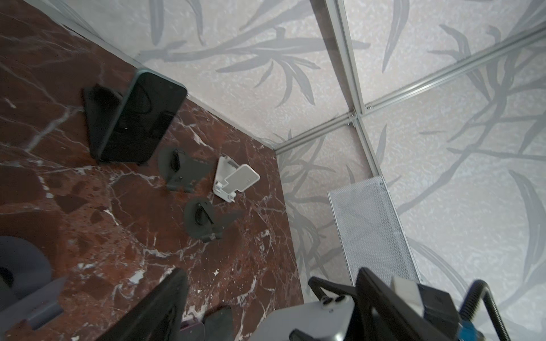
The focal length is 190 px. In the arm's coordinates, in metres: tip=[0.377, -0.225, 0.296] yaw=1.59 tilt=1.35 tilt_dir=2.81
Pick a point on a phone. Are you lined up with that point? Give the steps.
Phone: pixel (152, 102)
Spot straight below the gripper: (56, 315)
Offset right in the picture ≈ -0.052 m (measured in the arm's xy plane; from this camera angle, the point appears right of the landing spot)
Offset up in the picture ≈ 0.214 m
Picture right, in the arm's axes = (cos(yaw), sin(yaw)) = (cos(1.59), sin(1.59)) = (-0.019, 1.000)
Picture up, in the arm's axes = (-sin(yaw), cos(yaw)) = (-1.000, -0.019)
Move = offset right * picture right + offset up * picture up = -0.052 * (-0.019, 1.000) + 0.214 * (-1.000, -0.019) = (-0.213, -0.056) m
New position = tip + move = (0.377, -0.225) + (-0.213, -0.056) = (0.164, -0.281) m
Distance to move = sqrt((-0.213)^2 + (-0.056)^2) = 0.220 m
Lined up (within 0.02 m)? 0.220 >= 0.02, so no
